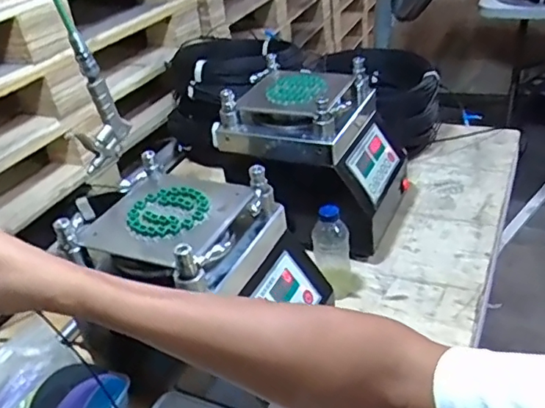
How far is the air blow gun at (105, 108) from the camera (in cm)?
75.5
